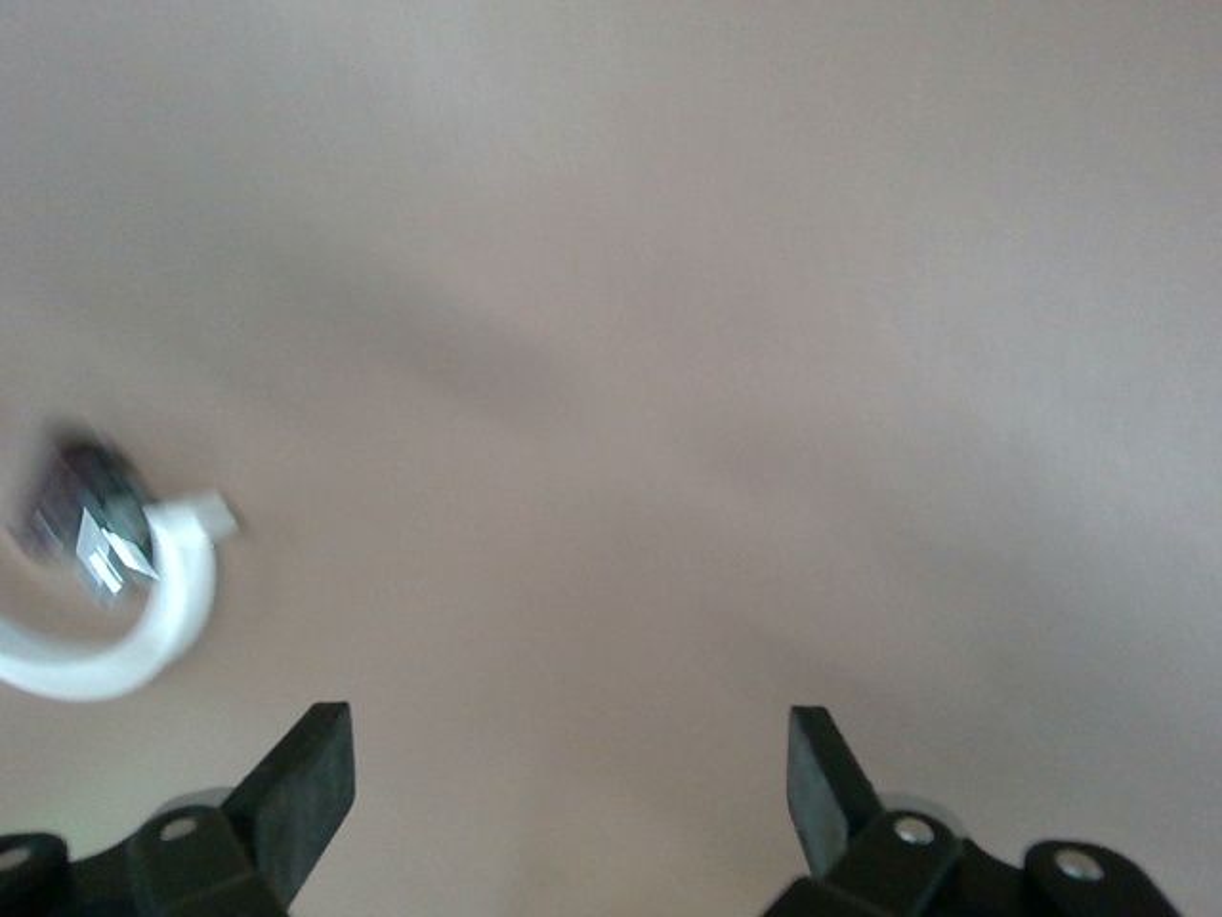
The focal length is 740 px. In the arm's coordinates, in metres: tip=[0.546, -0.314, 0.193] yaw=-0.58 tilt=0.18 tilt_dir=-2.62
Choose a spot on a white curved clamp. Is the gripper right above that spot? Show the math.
White curved clamp: pixel (62, 669)
Spot straight below the gripper: (630, 491)
Gap right in the picture ≈ -0.317 m
Gap up in the picture ≈ -0.102 m
Picture right, in the arm's axes = (cos(yaw), sin(yaw)) = (cos(-0.58), sin(-0.58)) = (0.836, -0.548)
Picture up, in the arm's axes = (-sin(yaw), cos(yaw)) = (0.548, 0.836)
Move = gap right × picture right + gap up × picture up = -0.317 × (0.836, -0.548) + (-0.102) × (0.548, 0.836) = (-0.321, 0.088) m
New position = tip + move = (0.546, -0.314) + (-0.321, 0.088) = (0.225, -0.226) m
Length of the move = √((-0.321)² + 0.088²) = 0.333 m
Lined up (within 0.02 m)? 0.333 ≥ 0.02, so no
